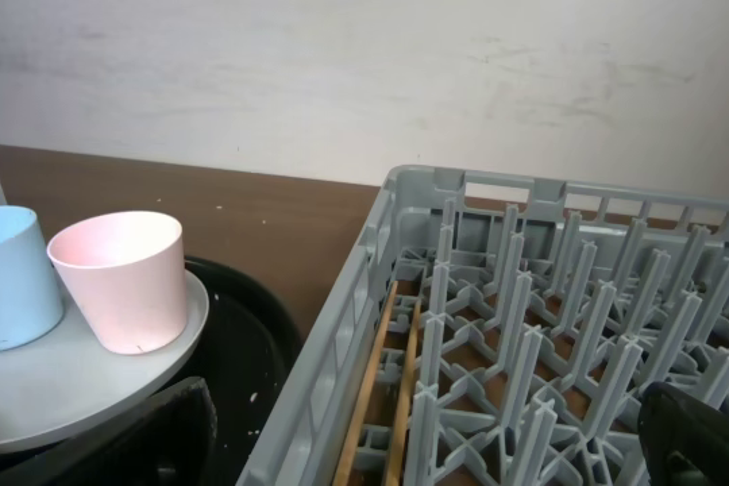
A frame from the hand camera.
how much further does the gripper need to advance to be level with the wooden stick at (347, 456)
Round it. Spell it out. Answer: ten centimetres
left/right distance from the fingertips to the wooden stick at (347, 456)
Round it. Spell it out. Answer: left: four centimetres
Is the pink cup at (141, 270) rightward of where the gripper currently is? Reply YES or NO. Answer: NO
